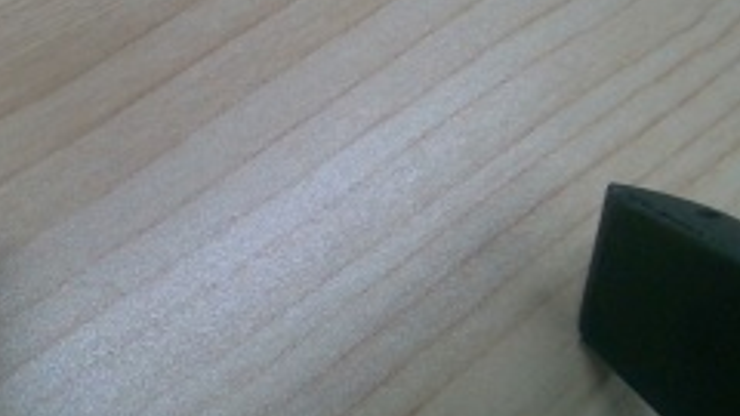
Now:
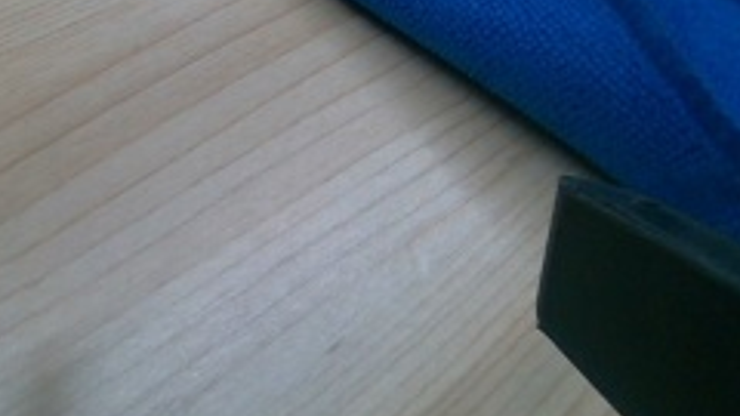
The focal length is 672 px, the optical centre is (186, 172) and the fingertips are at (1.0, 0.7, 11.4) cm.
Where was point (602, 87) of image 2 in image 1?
out of view
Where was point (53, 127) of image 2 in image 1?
[162, 63]
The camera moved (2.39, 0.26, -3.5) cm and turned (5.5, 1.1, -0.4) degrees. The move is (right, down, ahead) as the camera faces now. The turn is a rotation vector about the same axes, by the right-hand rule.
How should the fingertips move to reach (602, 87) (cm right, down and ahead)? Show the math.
In image 1: out of view, so can't triangulate
Estimated depth: about 13.3 cm
Right of the camera = (x - centre x) * depth / focal length = (602 - 186) * 13.3 / 672 = 8.2 cm
Down from the camera = (y - centre y) * depth / focal length = (87 - 172) * 13.3 / 672 = -1.7 cm
Offset = (right, down, depth) - fingertips = (8.2, -1.7, 13.3) - (1.0, 0.7, 11.4) = (7.2, -2.4, 1.9) cm
Between the fingers? no
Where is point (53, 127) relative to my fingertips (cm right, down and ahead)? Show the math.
In image 1: (162, 63)
Lens distortion: small
Without the rotation = (162, 63) rotated by (-5.5, -1.1, 0.4) degrees = (150, 128)
Parallax in x = 150 - 53 = 97 px
Pixels from centre = 150 - 186 = -36 px
Depth = (focal length * move right - pixels from centre * move ahead) / parallax = (672 * 2.39 - (-36) * (-3.5)) / 97 = (1606.08 - 126) / 97 = 1480.08 / 97 = 15.3 cm
Right of the camera = (x - centre x) * depth / focal length = (53 - 186) * 15.3 / 672 = -3.0 cm
Down from the camera = (y - centre y) * depth / focal length = (127 - 172) * 15.3 / 672 = -1.0 cm
Offset = (right, down, depth) - fingertips = (-3.0, -1.0, 15.3) - (1.0, 0.7, 11.4) = (-4.0, -1.7, 3.9) cm
Between the fingers? no
